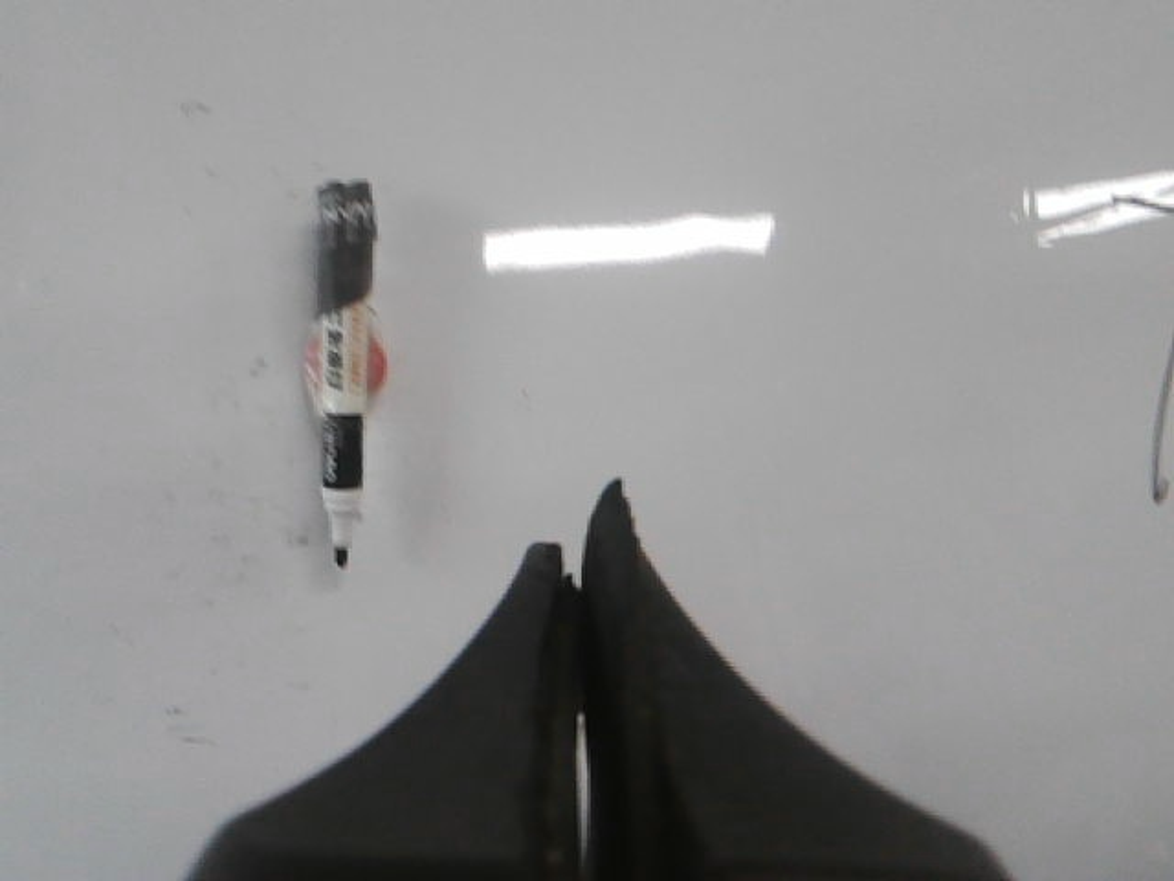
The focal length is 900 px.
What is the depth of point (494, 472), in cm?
36.4
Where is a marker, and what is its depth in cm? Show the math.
Location: (343, 202)
Edge pixels: (346, 184), (346, 566)
Size in pixels = 566 - 184 = 382 px
Physical size ~ 14.0 cm
Depth = focal length * physical size / size in pixels = 900 * 14.0 / 382 = 33.0 cm
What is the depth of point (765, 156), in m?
0.36
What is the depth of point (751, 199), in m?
0.37
